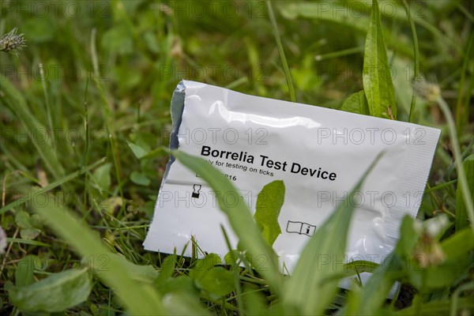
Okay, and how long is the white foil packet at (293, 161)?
Around 11.5 centimetres long.

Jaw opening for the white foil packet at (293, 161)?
7.2 centimetres wide.

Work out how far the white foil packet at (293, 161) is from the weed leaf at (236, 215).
It comes to 6.0 centimetres.

